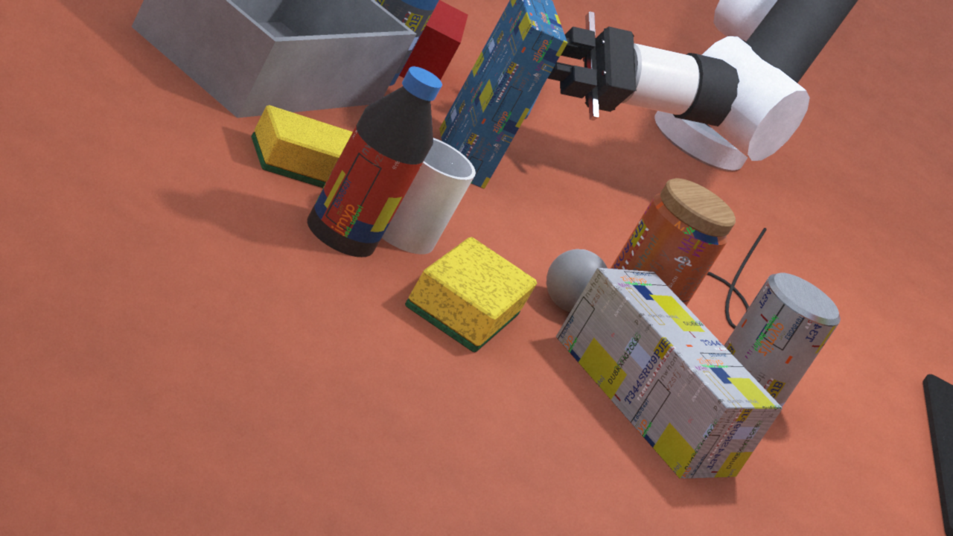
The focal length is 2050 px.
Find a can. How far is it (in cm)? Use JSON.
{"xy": [783, 333], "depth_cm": 178.8}
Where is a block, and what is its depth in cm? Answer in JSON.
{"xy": [438, 41], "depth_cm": 207.1}
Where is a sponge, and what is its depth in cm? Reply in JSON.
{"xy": [470, 293], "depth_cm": 166.5}
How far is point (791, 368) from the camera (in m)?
1.804
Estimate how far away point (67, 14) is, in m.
1.830
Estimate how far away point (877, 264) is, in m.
2.309
